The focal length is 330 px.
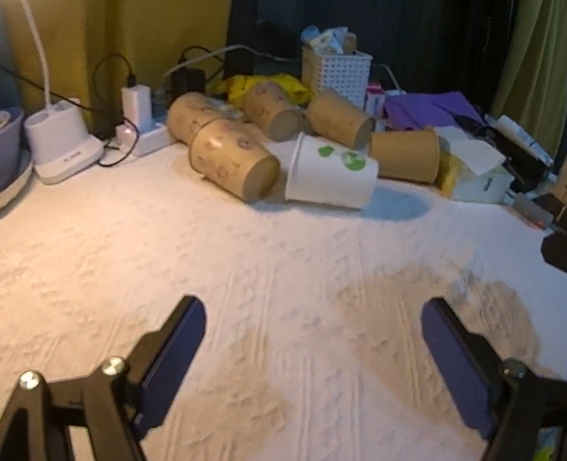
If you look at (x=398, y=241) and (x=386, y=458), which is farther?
(x=398, y=241)

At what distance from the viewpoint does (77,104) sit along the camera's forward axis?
0.360 meters

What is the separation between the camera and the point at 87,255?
0.851ft

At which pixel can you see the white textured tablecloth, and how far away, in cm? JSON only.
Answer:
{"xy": [208, 277], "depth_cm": 25.7}

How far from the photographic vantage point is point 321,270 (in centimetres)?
27.0

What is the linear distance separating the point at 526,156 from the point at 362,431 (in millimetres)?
499

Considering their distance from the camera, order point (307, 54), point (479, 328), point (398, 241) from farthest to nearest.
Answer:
point (307, 54) → point (398, 241) → point (479, 328)

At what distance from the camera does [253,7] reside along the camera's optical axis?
48.3 centimetres

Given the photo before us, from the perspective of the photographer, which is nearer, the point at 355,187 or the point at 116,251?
the point at 116,251

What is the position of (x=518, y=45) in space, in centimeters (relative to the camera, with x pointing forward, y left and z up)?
(72.9, -76.9, 61.3)

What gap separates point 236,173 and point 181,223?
0.073 metres

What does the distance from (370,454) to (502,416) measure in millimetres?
132

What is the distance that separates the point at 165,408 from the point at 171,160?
1.221ft

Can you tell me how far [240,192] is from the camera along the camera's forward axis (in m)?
0.314

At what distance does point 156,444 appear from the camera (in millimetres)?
149

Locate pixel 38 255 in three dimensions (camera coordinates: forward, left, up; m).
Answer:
(0.249, 0.240, -0.026)

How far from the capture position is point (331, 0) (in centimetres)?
59.8

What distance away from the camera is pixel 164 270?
25.8 cm
